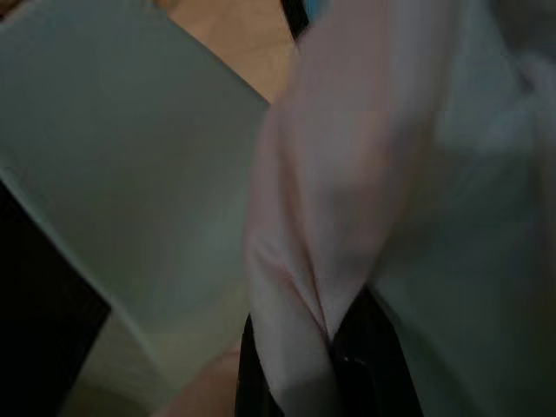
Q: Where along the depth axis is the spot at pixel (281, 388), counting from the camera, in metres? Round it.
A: Its depth is about 0.07 metres.
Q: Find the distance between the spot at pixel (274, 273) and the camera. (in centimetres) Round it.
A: It's roughly 7 centimetres from the lens.
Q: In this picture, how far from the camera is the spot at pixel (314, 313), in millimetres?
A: The camera is 70 millimetres from the spot at pixel (314, 313).
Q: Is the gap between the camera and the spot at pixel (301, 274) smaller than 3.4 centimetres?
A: No.
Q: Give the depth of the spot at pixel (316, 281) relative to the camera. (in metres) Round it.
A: Approximately 0.07 metres.
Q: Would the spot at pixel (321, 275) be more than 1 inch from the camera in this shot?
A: Yes.
